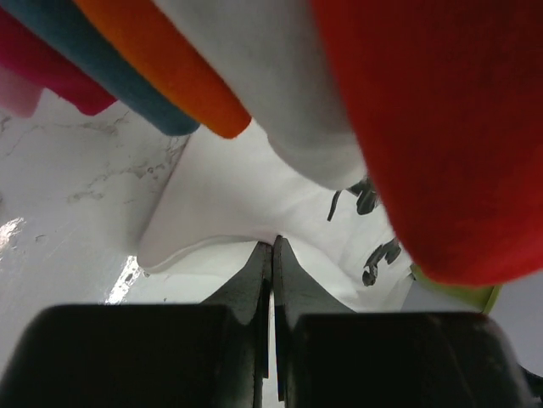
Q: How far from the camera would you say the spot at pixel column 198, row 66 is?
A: 6.5 centimeters
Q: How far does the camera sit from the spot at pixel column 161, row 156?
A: 18.6 centimeters
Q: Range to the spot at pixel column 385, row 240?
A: 53.8 centimeters
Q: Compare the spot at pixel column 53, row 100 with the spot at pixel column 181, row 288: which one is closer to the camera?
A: The spot at pixel column 53, row 100
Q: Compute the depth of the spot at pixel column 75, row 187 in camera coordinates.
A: 15.6 centimeters
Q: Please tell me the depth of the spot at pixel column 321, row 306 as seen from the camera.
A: 7.6 centimeters
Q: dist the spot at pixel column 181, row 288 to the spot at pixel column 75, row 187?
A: 10.2 centimeters
